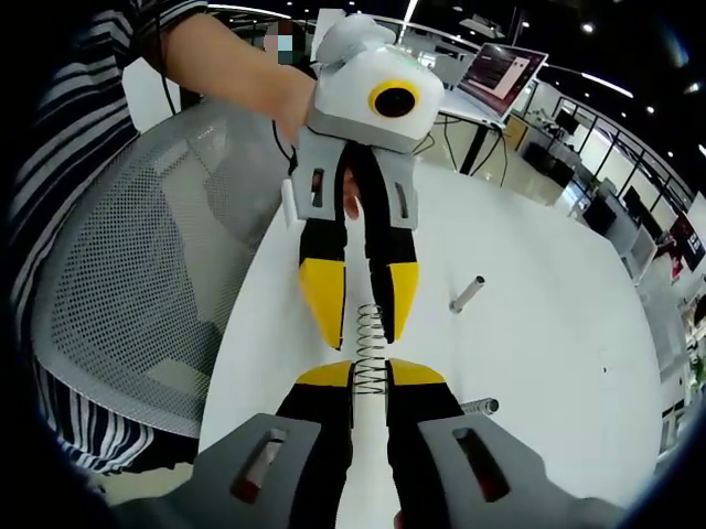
<question>Find which of the spot at pixel column 225, row 385 and the spot at pixel column 201, row 170 lies farther from the camera.</question>
<answer>The spot at pixel column 201, row 170 is further.</answer>
<question>Which one is less deep in the scene, the spot at pixel column 161, row 229 or the spot at pixel column 245, row 292?</question>
<answer>That's the spot at pixel column 161, row 229.</answer>
<question>Looking at this photo, what's the depth of the spot at pixel column 521, row 191 in centimetres? No need to be exact.</question>
<answer>The spot at pixel column 521, row 191 sits about 255 centimetres away.</answer>
<question>Estimate the camera's range to the spot at pixel column 418, row 83. I need it in centimetres. No need to be exact.</question>
<answer>I'd estimate 10 centimetres.</answer>
<question>Estimate depth: the spot at pixel column 278, row 185. I need it in centimetres. No need to be exact.</question>
<answer>It's roughly 34 centimetres from the lens.</answer>
